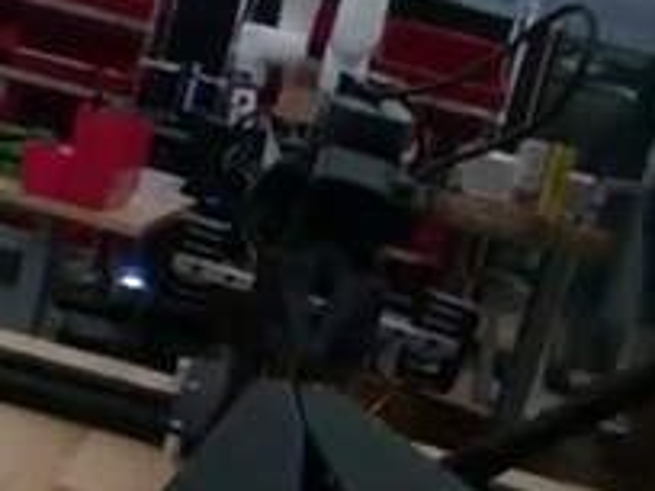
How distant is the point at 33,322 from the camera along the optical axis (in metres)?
2.50

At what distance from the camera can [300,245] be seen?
612 millimetres

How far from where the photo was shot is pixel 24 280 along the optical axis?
2512mm

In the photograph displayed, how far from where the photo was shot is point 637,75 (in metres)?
4.54

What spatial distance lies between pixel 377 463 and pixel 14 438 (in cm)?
66.2

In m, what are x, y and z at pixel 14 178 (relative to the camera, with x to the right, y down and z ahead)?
(-0.684, -0.147, 2.208)

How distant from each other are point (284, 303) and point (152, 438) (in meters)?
0.25

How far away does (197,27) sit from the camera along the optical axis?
382.9cm

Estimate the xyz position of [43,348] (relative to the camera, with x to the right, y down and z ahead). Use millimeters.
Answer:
(-245, 88, 872)

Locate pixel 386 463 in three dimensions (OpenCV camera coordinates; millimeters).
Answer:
(5, 18, 86)

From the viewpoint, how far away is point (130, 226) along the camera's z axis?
2.01 meters

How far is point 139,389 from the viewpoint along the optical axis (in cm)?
81.0

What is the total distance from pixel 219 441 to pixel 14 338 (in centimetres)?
82.0

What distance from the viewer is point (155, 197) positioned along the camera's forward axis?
2.29 m

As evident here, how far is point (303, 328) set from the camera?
1.841 ft
